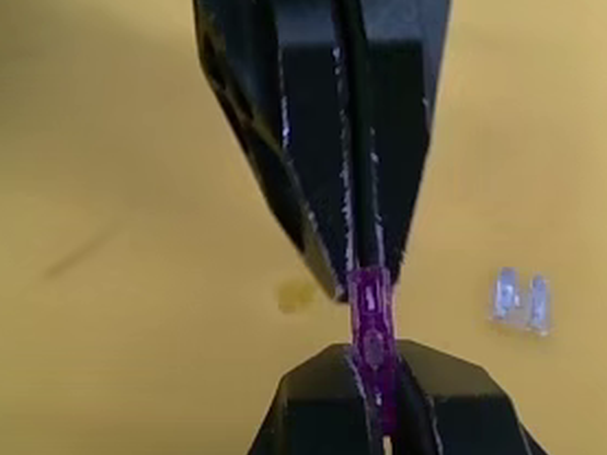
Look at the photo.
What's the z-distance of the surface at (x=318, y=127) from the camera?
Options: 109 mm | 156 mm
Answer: 109 mm
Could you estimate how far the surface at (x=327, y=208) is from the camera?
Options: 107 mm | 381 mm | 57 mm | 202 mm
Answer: 107 mm
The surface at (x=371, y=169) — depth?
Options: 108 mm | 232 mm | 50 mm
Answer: 108 mm
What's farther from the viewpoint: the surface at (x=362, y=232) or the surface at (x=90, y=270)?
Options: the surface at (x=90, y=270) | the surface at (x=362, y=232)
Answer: the surface at (x=90, y=270)
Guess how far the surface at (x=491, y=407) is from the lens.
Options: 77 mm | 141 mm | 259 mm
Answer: 77 mm
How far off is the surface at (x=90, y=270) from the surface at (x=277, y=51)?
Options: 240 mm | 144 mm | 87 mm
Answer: 144 mm
